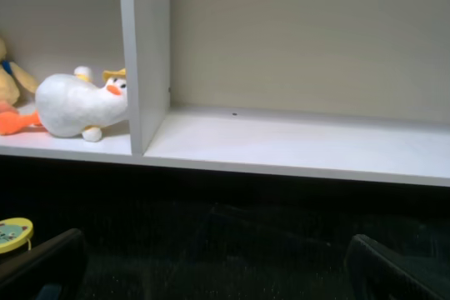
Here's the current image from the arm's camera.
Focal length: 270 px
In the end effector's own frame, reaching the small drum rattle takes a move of 22.7 cm to the left, 14.0 cm down and 13.2 cm forward.
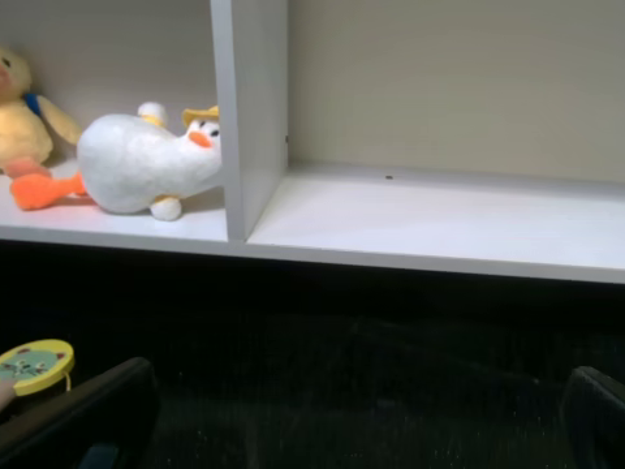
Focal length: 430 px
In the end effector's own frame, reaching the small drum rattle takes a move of 22.7 cm to the left, 13.9 cm down and 13.2 cm forward.
